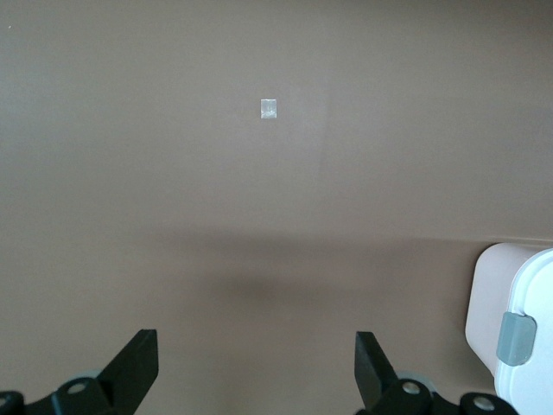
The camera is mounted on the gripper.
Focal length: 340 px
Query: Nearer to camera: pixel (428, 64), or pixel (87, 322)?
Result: pixel (428, 64)
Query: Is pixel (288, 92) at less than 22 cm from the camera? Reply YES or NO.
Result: NO
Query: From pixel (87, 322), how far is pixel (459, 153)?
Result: 65.8 cm
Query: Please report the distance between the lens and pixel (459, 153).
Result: 50.2 cm
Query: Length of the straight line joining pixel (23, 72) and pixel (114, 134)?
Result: 15.8 cm
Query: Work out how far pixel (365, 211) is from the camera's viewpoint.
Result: 51.8 cm
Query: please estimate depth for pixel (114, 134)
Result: 50.6 cm
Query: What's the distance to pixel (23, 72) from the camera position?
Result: 49.4 cm
